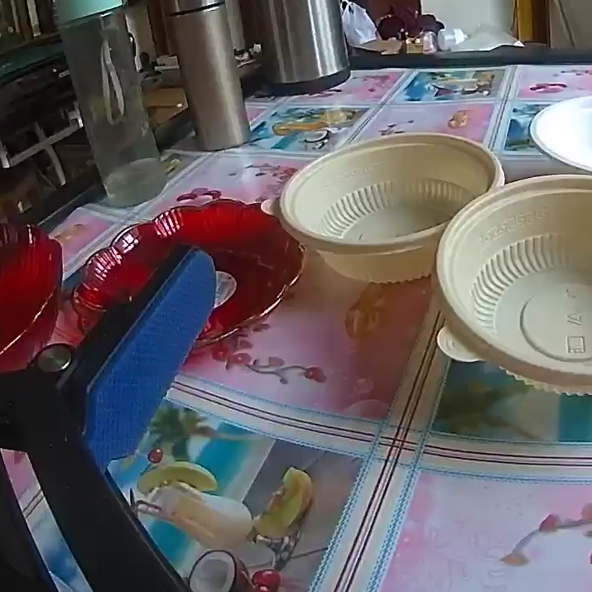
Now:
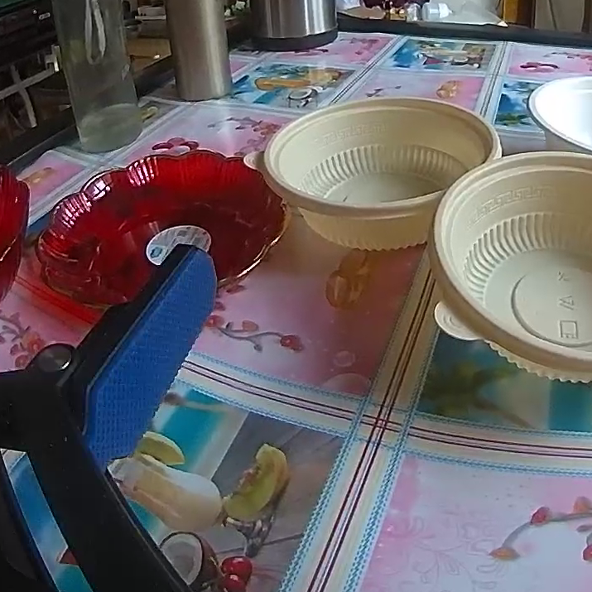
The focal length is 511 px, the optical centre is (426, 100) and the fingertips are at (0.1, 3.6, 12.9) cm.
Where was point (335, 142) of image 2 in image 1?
[348, 183]
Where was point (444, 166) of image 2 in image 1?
[453, 197]
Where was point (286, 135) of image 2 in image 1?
[299, 180]
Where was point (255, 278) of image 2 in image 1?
[279, 316]
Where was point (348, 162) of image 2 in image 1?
[362, 200]
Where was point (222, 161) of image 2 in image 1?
[242, 209]
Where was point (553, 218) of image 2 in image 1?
[558, 239]
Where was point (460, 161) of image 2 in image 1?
[468, 190]
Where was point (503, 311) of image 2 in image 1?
[512, 332]
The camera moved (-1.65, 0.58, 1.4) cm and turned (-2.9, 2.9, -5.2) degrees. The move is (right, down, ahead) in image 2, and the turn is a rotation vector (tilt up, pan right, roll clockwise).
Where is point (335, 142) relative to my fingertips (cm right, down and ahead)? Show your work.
Match in image 1: (348, 183)
Lens distortion: small
Without the rotation = (348, 183) rotated by (2.9, -2.9, 5.2) degrees = (316, 149)
Shift in x = 316 - 335 = -19 px
Pixels from centre = 316 - 426 = -110 px
Depth = (focal length × move right - pixels from centre × move ahead) / shift = (511 × (-1.65) - (-110) × 1.4) / (-19) = (-843.15 - (-154)) / (-19) = -689.15 / (-19) = 36.3 cm
Right of the camera = (x - centre x) × depth / focal length = (335 - 426) × 36.3 / 511 = -6.5 cm
Down from the camera = (y - centre y) × depth / focal length = (142 - 100) × 36.3 / 511 = 3.0 cm
Offset = (right, down, depth) - fingertips = (-6.5, 3.0, 36.3) - (0.1, 3.6, 12.9) = (-6.6, -0.6, 23.4) cm
If I closed now, would that point be between the fingertips? no
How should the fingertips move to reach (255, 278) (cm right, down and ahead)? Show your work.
Match in image 1: (279, 316)
Lens distortion: too large to triangulate
Depth by eye ≈ 26.2 cm
Right of the camera ≈ -9.6 cm
Down from the camera ≈ 9.9 cm
Offset = (right, down, depth) - fingertips = (-9.6, 9.9, 26.2) - (0.1, 3.6, 12.9) = (-9.7, 6.3, 13.3) cm
If I closed now, would that point be between the fingertips? no
